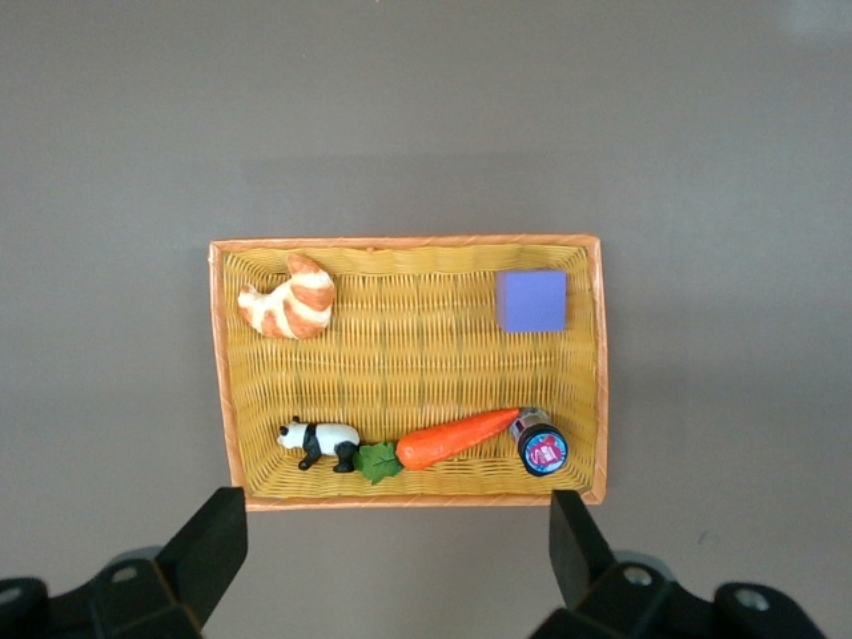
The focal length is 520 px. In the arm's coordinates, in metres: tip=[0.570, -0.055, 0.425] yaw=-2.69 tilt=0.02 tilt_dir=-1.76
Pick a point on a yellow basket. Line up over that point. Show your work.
Yellow basket: pixel (413, 356)
Spot straight below the gripper: (417, 353)
Gap right in the image ≈ -0.005 m
Gap up in the image ≈ -0.003 m
Image right, in the arm's axes = (cos(yaw), sin(yaw)) = (cos(-2.69), sin(-2.69)) = (-0.900, -0.436)
Image up, in the arm's axes = (-sin(yaw), cos(yaw)) = (0.436, -0.900)
Move = gap right · image right + gap up · image up = -0.005 · (-0.900, -0.436) + (-0.003) · (0.436, -0.900) = (0.003, 0.005) m
Target = tip + move = (0.570, -0.055) + (0.003, 0.005) = (0.573, -0.050) m
Length of the move = √(0.003² + 0.005²) = 0.006 m
Already lined up (within 0.02 m)? 0.006 < 0.02, so yes
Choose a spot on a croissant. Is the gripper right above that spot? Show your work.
Croissant: pixel (294, 312)
Spot straight below the gripper: (417, 353)
Gap right in the image ≈ -0.125 m
Gap up in the image ≈ 0.053 m
Image right, in the arm's axes = (cos(yaw), sin(yaw)) = (cos(-2.69), sin(-2.69)) = (-0.900, -0.436)
Image up, in the arm's axes = (-sin(yaw), cos(yaw)) = (0.436, -0.900)
Move = gap right · image right + gap up · image up = -0.125 · (-0.900, -0.436) + 0.053 · (0.436, -0.900) = (0.136, 0.007) m
Target = tip + move = (0.570, -0.055) + (0.136, 0.007) = (0.706, -0.048) m
Length of the move = √(0.136² + 0.007²) = 0.136 m
Lined up (within 0.02 m)? 0.136 ≥ 0.02, so no
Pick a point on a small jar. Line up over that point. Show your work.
Small jar: pixel (542, 446)
Spot straight below the gripper: (417, 353)
Gap right in the image ≈ 0.124 m
Gap up in the image ≈ -0.087 m
Image right, in the arm's axes = (cos(yaw), sin(yaw)) = (cos(-2.69), sin(-2.69)) = (-0.900, -0.436)
Image up, in the arm's axes = (-sin(yaw), cos(yaw)) = (0.436, -0.900)
Move = gap right · image right + gap up · image up = 0.124 · (-0.900, -0.436) + (-0.087) · (0.436, -0.900) = (-0.150, 0.024) m
Target = tip + move = (0.570, -0.055) + (-0.150, 0.024) = (0.420, -0.031) m
Length of the move = √((-0.150)² + 0.024²) = 0.152 m
Already lined up (within 0.02 m)? 0.152 ≥ 0.02, so no
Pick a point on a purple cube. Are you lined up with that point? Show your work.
Purple cube: pixel (530, 296)
Spot straight below the gripper: (417, 353)
Gap right in the image ≈ 0.116 m
Gap up in the image ≈ 0.064 m
Image right, in the arm's axes = (cos(yaw), sin(yaw)) = (cos(-2.69), sin(-2.69)) = (-0.900, -0.436)
Image up, in the arm's axes = (-sin(yaw), cos(yaw)) = (0.436, -0.900)
Move = gap right · image right + gap up · image up = 0.116 · (-0.900, -0.436) + 0.064 · (0.436, -0.900) = (-0.076, -0.108) m
Target = tip + move = (0.570, -0.055) + (-0.076, -0.108) = (0.494, -0.163) m
Length of the move = √((-0.076)² + (-0.108)²) = 0.132 m
Lined up (within 0.02 m)? 0.132 ≥ 0.02, so no
